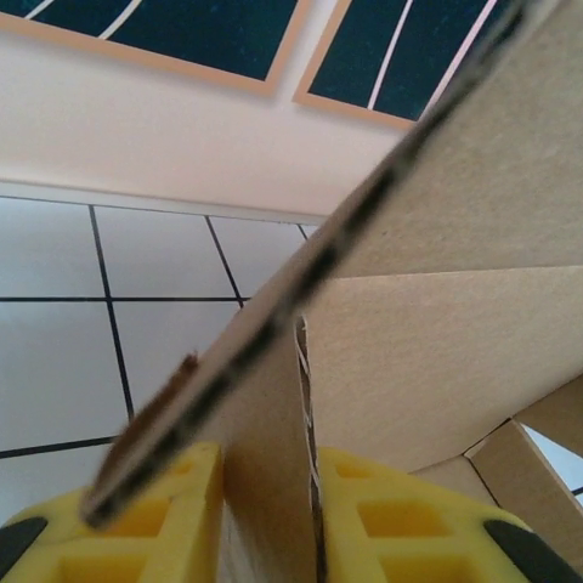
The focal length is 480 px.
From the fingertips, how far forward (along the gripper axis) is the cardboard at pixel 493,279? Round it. About 2 inches
